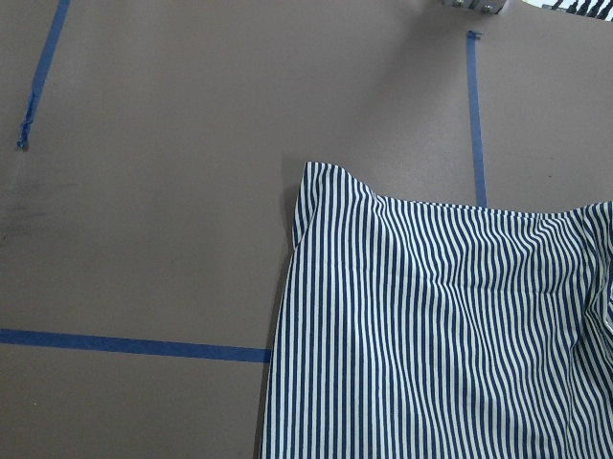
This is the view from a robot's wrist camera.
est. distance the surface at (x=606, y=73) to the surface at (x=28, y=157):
578 millimeters.
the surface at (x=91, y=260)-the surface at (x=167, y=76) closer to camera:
The surface at (x=91, y=260).
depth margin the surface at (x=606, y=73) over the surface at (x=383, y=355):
138 millimeters.
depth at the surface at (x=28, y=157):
359 millimeters.
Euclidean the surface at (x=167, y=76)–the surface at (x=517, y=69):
355 millimeters.
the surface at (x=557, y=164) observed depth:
436 millimeters.
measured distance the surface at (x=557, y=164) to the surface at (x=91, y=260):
431 millimeters.
